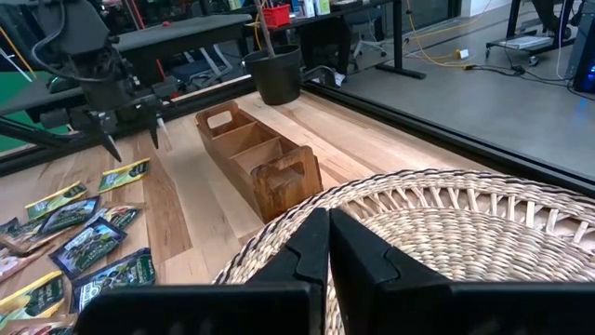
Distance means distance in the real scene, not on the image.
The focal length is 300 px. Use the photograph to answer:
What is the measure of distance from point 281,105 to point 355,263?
582 millimetres

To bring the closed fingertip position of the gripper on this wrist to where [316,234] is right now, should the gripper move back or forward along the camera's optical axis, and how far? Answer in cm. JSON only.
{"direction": "back", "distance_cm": 2.8}

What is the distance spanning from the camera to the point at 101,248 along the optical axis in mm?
333

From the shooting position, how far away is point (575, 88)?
2.171 metres

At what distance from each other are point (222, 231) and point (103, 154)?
0.407m

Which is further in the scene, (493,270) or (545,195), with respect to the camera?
(545,195)

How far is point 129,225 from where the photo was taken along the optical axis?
365 millimetres

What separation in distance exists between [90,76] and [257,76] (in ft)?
1.006

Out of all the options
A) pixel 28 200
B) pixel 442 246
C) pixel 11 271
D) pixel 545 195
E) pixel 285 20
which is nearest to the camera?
pixel 442 246

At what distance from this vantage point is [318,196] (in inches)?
13.33

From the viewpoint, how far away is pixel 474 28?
3.994m

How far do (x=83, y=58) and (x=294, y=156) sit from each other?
300 mm

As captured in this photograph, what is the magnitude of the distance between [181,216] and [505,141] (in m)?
2.025

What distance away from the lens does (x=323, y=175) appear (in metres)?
0.384

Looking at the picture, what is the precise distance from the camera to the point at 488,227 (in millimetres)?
259

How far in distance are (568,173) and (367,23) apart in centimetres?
382.1

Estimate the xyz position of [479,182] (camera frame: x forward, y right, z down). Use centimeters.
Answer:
(30.5, 17.9, 1.6)

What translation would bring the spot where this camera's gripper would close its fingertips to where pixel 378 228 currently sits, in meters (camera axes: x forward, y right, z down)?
(0.173, 0.060, 0.038)

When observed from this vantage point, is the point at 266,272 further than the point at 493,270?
No

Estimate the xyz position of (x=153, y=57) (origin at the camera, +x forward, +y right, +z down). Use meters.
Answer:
(0.954, -0.478, -0.352)

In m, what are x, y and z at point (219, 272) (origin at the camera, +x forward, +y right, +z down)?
(0.280, -0.078, 0.097)

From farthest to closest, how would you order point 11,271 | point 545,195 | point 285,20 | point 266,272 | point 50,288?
point 285,20 → point 11,271 → point 50,288 → point 545,195 → point 266,272

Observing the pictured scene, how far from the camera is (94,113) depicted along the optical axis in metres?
0.430

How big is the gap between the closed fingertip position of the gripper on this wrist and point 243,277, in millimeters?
184

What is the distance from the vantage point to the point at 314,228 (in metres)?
0.085

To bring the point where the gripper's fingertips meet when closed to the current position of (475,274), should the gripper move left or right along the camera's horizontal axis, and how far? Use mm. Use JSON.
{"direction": "right", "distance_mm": 119}

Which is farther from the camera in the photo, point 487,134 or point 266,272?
point 487,134
